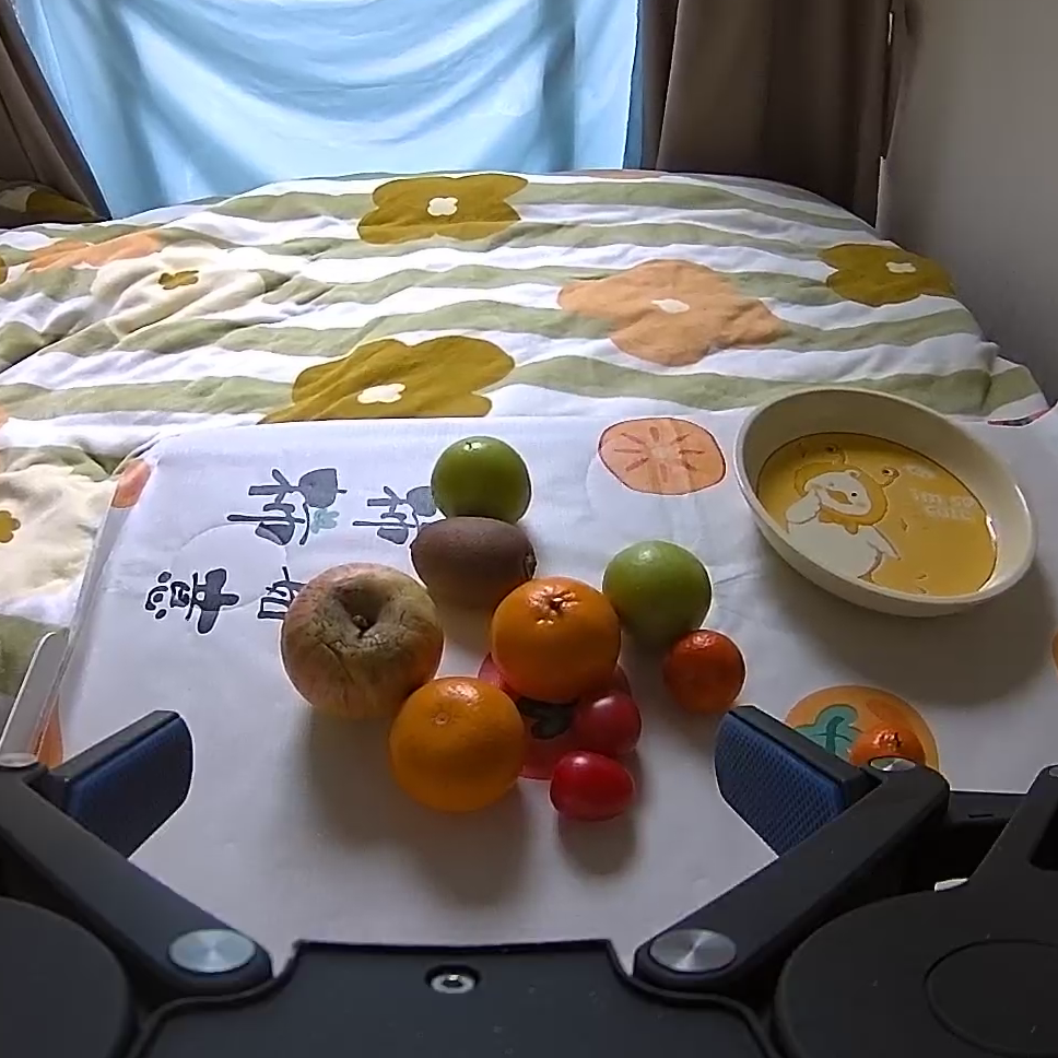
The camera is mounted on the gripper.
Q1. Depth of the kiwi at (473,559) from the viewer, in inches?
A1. I'd estimate 16.4 inches.

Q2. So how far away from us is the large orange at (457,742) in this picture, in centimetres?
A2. 32.2 centimetres.

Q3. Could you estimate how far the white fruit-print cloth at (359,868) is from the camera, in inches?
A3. 12.8 inches from the camera.

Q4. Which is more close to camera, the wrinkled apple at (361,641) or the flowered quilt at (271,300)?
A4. It's the wrinkled apple.

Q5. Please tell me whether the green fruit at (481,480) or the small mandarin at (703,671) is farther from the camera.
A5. That's the green fruit.

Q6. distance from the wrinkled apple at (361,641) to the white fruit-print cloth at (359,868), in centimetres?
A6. 9.8 centimetres or so.

